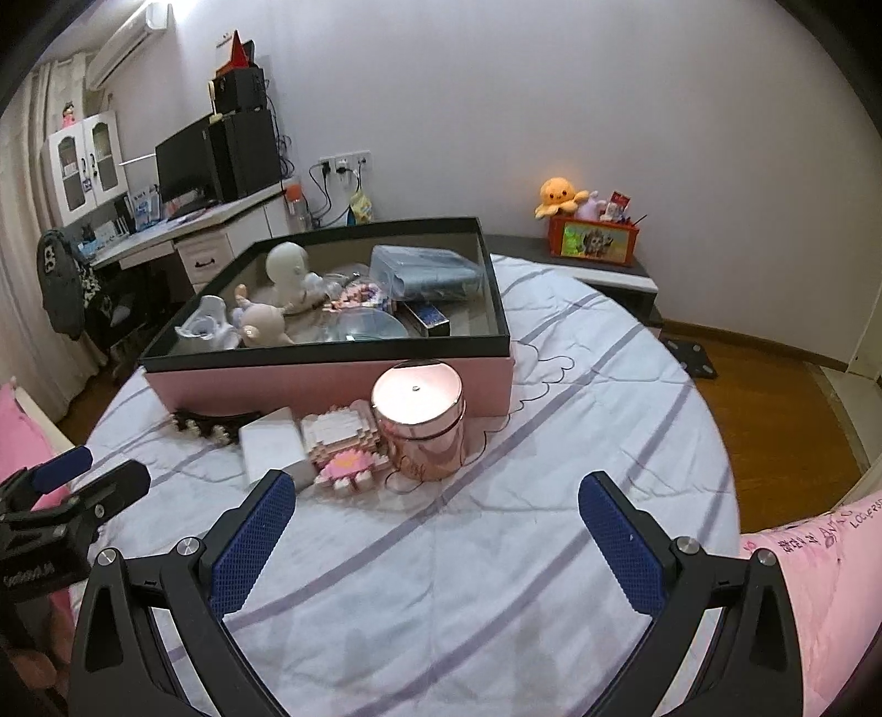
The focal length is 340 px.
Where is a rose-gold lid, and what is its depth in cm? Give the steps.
Location: (418, 396)
Endpoints: (371, 401), (462, 398)
Size in the image = √((462 - 371)² + (401 - 398)²) = 91 px
Physical size ≈ 4.3 cm
Depth = focal length × physical size / size in the image = 340 × 4.3 / 91 = 16.1 cm
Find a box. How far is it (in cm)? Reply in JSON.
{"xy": [611, 242], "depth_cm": 104.6}
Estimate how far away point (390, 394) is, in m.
0.165
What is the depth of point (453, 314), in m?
0.295
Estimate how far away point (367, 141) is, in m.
1.142
